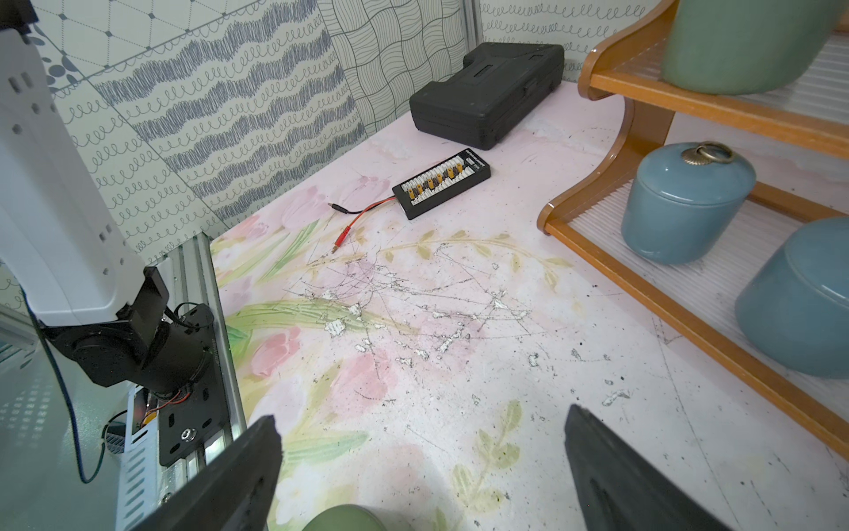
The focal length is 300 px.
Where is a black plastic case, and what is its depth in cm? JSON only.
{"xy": [487, 105], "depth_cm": 45.9}
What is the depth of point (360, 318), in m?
0.362
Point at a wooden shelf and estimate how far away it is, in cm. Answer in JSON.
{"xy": [638, 133], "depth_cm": 32.5}
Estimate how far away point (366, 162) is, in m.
0.581
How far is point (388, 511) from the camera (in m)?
0.240
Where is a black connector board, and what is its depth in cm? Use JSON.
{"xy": [441, 184], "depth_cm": 44.8}
